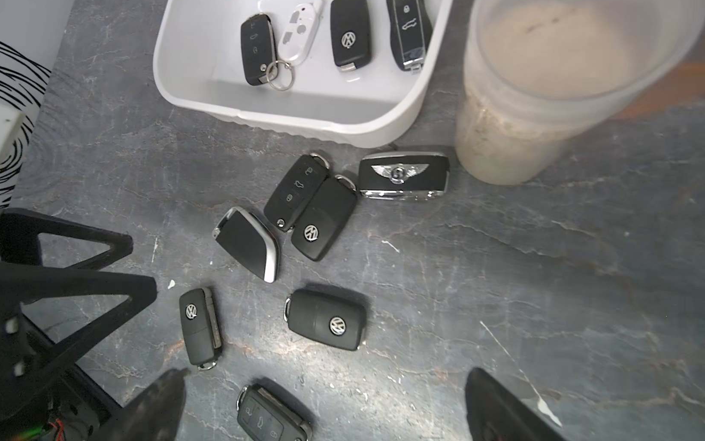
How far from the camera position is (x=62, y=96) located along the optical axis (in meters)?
0.39

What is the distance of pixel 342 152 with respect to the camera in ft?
0.83

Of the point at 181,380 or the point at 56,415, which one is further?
the point at 56,415

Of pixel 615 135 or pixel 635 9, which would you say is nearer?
pixel 635 9

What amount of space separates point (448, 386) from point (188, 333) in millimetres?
227

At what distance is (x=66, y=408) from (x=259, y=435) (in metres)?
0.26

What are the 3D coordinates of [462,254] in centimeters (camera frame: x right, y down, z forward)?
(7.8, 2.3, 21.8)

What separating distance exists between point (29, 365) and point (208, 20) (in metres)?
0.30

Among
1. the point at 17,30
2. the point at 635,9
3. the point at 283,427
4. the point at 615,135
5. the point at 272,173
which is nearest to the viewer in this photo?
the point at 635,9

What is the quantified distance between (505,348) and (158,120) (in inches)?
15.94

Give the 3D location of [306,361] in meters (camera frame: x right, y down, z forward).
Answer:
(-0.040, 0.110, 0.244)

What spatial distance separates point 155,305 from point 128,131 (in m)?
0.21

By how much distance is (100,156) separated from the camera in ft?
1.15

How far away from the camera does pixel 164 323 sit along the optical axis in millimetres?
292

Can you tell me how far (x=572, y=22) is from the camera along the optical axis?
121 mm

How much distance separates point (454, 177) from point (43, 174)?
0.56 metres

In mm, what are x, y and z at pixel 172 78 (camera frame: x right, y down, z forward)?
(-168, -123, 249)

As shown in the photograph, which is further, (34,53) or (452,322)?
(34,53)

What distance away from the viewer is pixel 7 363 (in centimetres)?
11.9

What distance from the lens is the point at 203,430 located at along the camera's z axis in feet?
0.87

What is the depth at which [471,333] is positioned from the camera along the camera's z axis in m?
0.21

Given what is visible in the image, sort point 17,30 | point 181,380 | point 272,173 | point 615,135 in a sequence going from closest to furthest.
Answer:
point 181,380, point 615,135, point 272,173, point 17,30

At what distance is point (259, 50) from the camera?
26.5 cm
